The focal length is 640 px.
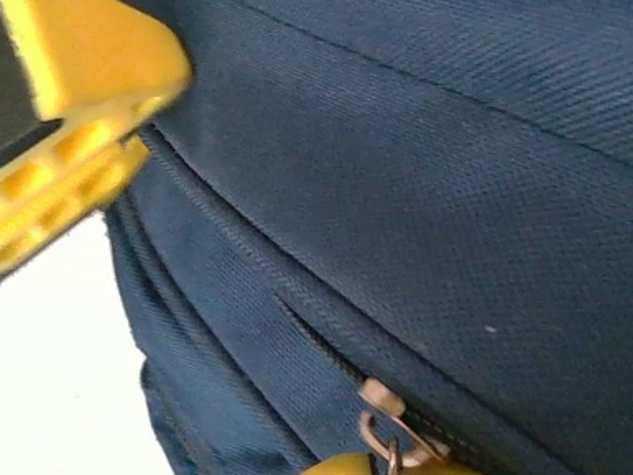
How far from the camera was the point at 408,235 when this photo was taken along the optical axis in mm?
85

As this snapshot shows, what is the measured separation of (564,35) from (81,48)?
0.09 metres

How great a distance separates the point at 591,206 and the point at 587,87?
13 millimetres

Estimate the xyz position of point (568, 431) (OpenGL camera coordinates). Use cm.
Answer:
(2.7, -2.1, -6.7)

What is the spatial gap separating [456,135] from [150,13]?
100 mm

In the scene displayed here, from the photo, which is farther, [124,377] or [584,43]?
[124,377]

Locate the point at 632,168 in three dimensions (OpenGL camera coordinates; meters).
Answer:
(0.033, 0.007, -0.064)

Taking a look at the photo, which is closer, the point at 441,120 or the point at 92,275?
the point at 441,120

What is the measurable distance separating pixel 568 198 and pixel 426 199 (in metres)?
0.02

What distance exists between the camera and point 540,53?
7.0cm

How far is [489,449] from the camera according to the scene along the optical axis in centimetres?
7.1

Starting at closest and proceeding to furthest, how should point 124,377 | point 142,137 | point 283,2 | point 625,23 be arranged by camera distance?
point 625,23, point 283,2, point 142,137, point 124,377

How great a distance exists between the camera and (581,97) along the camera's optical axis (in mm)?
67

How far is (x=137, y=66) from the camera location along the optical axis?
0.421 feet

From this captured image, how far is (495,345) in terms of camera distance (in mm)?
73

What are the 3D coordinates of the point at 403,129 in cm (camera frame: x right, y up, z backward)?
(1.2, 1.5, -8.8)

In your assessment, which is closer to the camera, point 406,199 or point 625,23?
point 625,23

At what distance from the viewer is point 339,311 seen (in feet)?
0.30

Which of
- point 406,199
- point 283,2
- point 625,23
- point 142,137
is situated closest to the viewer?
point 625,23

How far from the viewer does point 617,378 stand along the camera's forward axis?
0.06 meters

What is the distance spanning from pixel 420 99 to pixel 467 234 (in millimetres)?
20

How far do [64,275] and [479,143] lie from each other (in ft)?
0.86

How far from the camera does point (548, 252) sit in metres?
0.07
